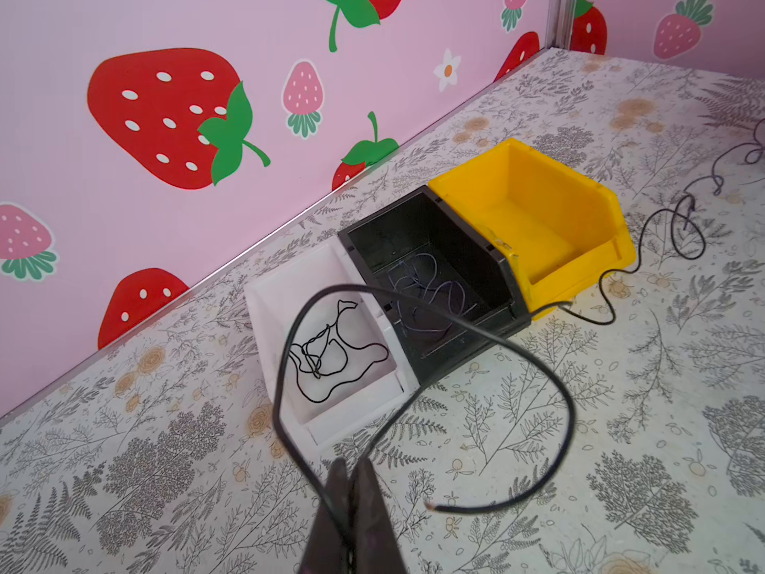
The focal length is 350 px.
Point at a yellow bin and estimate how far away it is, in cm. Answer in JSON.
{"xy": [541, 211], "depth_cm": 41.3}
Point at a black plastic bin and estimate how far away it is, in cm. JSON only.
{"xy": [415, 251], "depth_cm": 44.9}
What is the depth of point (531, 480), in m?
0.28
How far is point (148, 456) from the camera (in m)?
0.39
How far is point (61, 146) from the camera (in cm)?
40.7
